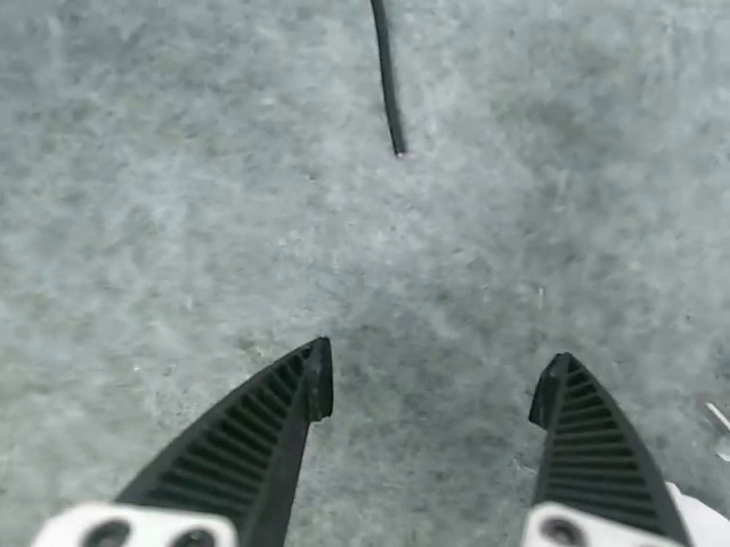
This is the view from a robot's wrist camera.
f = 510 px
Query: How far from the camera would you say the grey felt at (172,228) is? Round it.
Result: Roughly 14 cm
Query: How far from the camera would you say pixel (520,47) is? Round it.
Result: Roughly 16 cm
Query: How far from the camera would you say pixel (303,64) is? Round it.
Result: Roughly 15 cm
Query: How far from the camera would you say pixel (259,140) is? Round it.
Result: Roughly 15 cm
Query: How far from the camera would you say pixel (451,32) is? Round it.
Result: Roughly 16 cm
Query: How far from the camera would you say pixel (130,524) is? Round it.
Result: Roughly 7 cm
